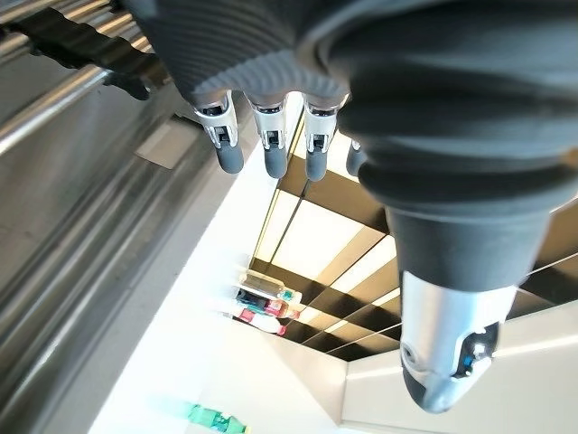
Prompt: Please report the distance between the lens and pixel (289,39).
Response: 68 millimetres

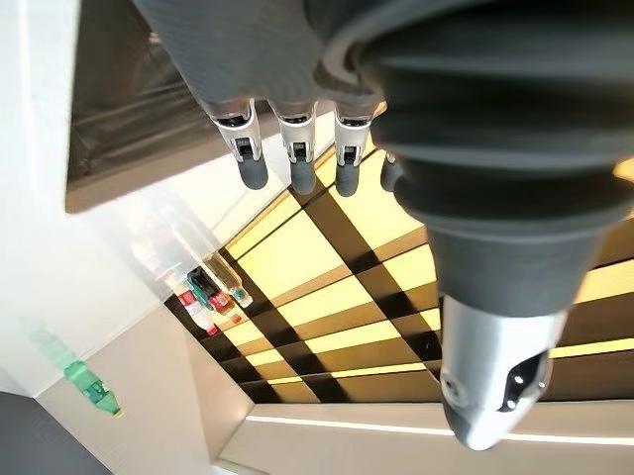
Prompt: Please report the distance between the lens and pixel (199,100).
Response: 102 millimetres

